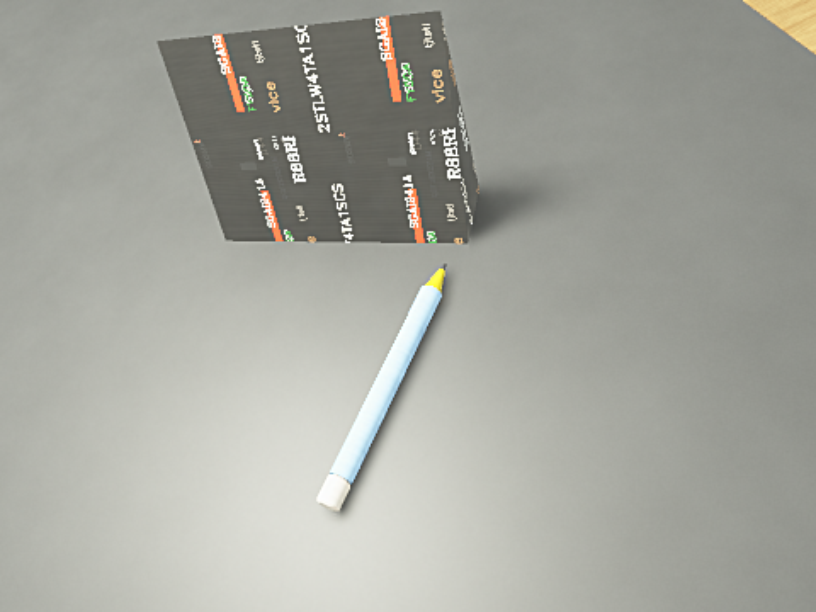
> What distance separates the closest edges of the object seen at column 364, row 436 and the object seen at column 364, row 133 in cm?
approx. 1.7cm
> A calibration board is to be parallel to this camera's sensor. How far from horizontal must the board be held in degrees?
approx. 37°
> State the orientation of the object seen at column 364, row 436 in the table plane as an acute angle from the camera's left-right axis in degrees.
approx. 66°
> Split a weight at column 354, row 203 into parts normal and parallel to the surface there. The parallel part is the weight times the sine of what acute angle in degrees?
approx. 71°
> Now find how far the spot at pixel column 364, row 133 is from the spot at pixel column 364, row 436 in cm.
approx. 13.6cm
